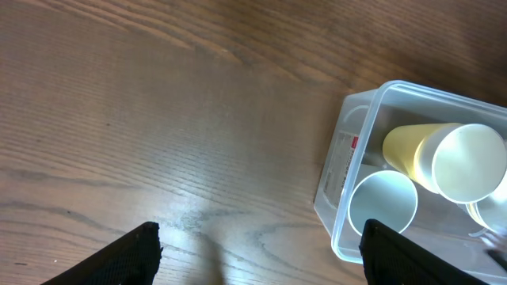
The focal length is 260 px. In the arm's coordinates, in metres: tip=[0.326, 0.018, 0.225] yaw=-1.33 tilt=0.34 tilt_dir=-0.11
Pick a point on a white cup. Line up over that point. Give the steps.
White cup: at (462, 165)
Where the gripper would land: (231, 144)
Error right in the image ~ 0.212 m
Error up in the image ~ -0.005 m
Image right, in the arm's axes = (cos(yaw), sin(yaw)) = (cos(-1.33), sin(-1.33)) = (0.238, -0.971)
Image up, in the arm's axes = (-sin(yaw), cos(yaw)) = (0.971, 0.238)
Move = error right * image right + error up * image up = 0.212 * (0.238, -0.971) + (-0.005) * (0.971, 0.238) = (0.046, -0.207) m
Target = tip + move = (0.326, 0.018) + (0.046, -0.207) = (0.372, -0.189) m
Distance to move = sqrt(0.046**2 + (-0.207)**2) = 0.212 m
Already lined up (within 0.02 m)? 0.212 >= 0.02, so no
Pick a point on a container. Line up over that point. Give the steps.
Container: at (398, 95)
Where the gripper would land: (231, 144)
Error right in the image ~ 0.166 m
Error up in the image ~ 0.061 m
Image right, in the arm's axes = (cos(yaw), sin(yaw)) = (cos(-1.33), sin(-1.33)) = (0.238, -0.971)
Image up, in the arm's axes = (-sin(yaw), cos(yaw)) = (0.971, 0.238)
Move = error right * image right + error up * image up = 0.166 * (0.238, -0.971) + 0.061 * (0.971, 0.238) = (0.099, -0.147) m
Target = tip + move = (0.326, 0.018) + (0.099, -0.147) = (0.425, -0.129) m
Distance to move = sqrt(0.099**2 + (-0.147)**2) = 0.177 m
Already lined up (within 0.02 m)? 0.177 >= 0.02, so no
